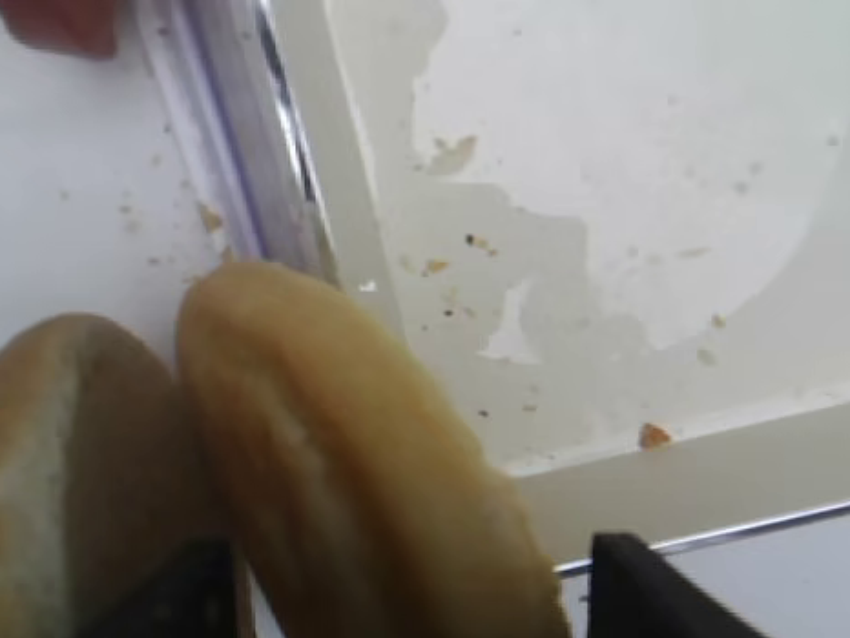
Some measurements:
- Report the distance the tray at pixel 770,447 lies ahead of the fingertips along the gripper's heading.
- 6.8cm
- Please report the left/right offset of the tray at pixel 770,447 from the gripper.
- Right by 7.6cm
